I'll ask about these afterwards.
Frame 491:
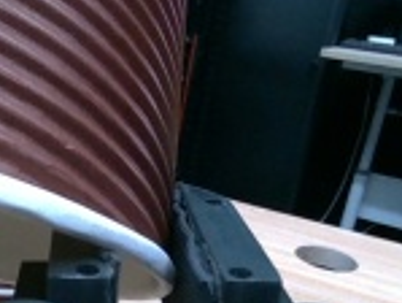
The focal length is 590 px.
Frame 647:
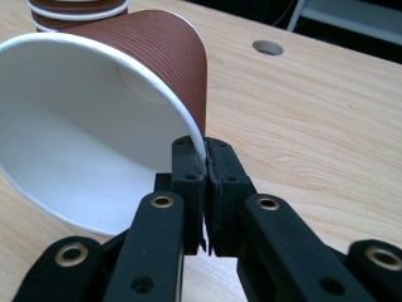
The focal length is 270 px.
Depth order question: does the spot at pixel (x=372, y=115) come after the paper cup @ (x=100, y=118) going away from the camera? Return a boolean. true
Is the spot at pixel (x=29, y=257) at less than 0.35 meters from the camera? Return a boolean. true
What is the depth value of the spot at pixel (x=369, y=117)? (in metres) Seen from the camera, the spot at pixel (x=369, y=117) lies at a depth of 0.35 meters.
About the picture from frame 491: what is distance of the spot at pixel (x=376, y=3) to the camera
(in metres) The spot at pixel (x=376, y=3) has a depth from the camera of 1.91 meters.
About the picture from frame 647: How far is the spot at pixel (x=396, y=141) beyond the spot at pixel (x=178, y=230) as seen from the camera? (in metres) Relative to the spot at pixel (x=178, y=230), the spot at pixel (x=396, y=141) is further back by 0.26 meters.
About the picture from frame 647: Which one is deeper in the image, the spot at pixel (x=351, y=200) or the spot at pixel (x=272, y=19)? Comparing how far the spot at pixel (x=272, y=19) and the spot at pixel (x=351, y=200) are from the camera, the farther is the spot at pixel (x=272, y=19).
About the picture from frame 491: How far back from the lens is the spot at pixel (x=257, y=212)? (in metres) The spot at pixel (x=257, y=212) sits 0.59 meters from the camera.
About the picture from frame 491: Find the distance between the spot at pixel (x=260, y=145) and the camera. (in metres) The range from the camera to the spot at pixel (x=260, y=145) is 1.86 meters.
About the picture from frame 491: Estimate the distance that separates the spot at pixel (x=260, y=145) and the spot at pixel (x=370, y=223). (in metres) The spot at pixel (x=260, y=145) and the spot at pixel (x=370, y=223) are 0.44 meters apart.
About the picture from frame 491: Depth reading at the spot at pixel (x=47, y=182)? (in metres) In camera coordinates, the spot at pixel (x=47, y=182) has a depth of 0.08 meters.
